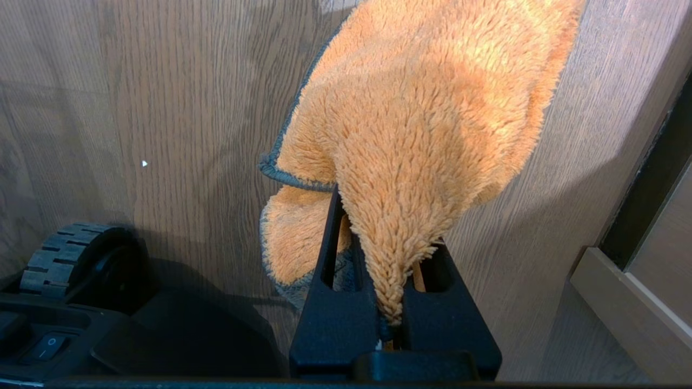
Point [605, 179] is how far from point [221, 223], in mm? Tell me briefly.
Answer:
Point [221, 223] and point [605, 179] sit about 497 millimeters from each other.
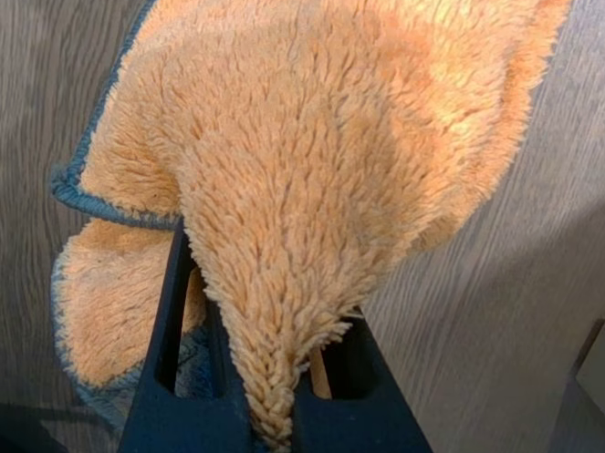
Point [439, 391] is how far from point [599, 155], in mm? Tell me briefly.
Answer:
Point [599, 155] and point [439, 391] sit about 226 millimeters from each other.
